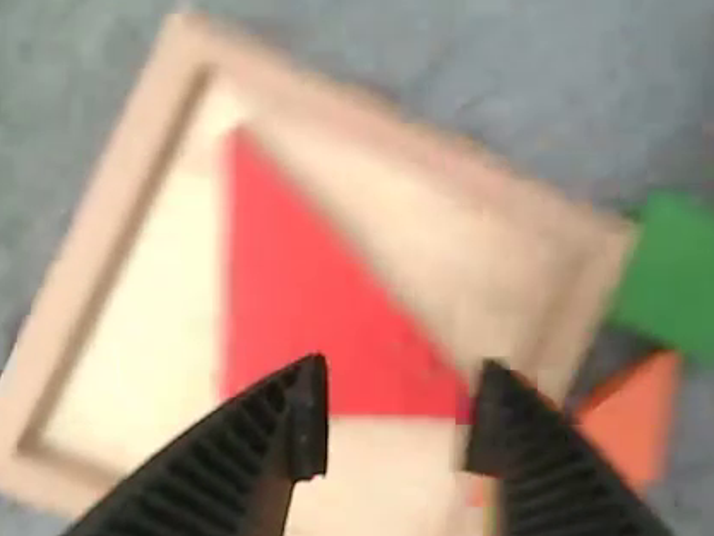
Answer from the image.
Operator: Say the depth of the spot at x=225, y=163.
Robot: The spot at x=225, y=163 sits 186 mm from the camera.
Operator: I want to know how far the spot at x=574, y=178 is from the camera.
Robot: The camera depth at the spot at x=574, y=178 is 199 mm.
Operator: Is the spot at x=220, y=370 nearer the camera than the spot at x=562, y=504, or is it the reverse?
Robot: Of the spot at x=220, y=370 and the spot at x=562, y=504, the shallower in depth is the spot at x=562, y=504.
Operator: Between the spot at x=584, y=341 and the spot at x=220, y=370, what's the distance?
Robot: A string stretched from the spot at x=584, y=341 to the spot at x=220, y=370 would measure 89 mm.
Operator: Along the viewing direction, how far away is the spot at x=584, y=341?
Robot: The estimated depth of the spot at x=584, y=341 from the camera is 192 mm.
